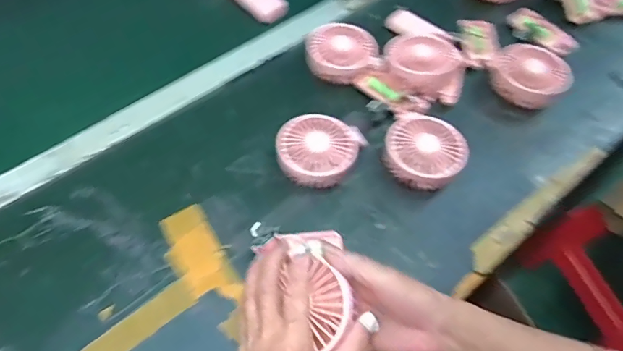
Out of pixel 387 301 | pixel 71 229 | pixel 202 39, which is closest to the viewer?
pixel 387 301

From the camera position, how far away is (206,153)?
56.4 cm

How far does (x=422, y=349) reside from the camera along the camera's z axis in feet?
1.202

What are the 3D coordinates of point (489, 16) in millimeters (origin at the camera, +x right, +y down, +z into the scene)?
(283, -254, 705)

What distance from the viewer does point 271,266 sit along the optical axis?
35.9 centimetres

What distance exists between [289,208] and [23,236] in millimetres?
298

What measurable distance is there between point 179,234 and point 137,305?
84 millimetres

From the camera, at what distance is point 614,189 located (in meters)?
0.955

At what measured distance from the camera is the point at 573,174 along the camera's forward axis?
0.562 m

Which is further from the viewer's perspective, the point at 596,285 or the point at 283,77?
the point at 596,285

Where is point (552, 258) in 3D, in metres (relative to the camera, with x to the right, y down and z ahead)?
(0.600, 0.205, 1.123)

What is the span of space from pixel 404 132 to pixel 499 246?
0.166 metres

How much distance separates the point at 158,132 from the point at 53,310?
9.18 inches

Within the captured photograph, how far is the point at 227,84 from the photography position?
607mm

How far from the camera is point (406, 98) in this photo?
58.9 centimetres

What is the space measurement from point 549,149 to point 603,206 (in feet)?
1.747

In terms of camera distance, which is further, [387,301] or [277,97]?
[277,97]

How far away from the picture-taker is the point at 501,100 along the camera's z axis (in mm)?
619

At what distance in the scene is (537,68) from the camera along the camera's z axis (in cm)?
60.6

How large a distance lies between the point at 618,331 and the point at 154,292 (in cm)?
114.2

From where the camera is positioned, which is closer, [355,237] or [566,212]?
[355,237]

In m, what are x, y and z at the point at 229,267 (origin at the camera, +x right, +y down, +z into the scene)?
(-0.089, 0.100, 0.475)

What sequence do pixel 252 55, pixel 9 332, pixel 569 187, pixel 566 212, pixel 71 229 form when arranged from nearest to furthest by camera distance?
pixel 9 332 < pixel 71 229 < pixel 569 187 < pixel 252 55 < pixel 566 212
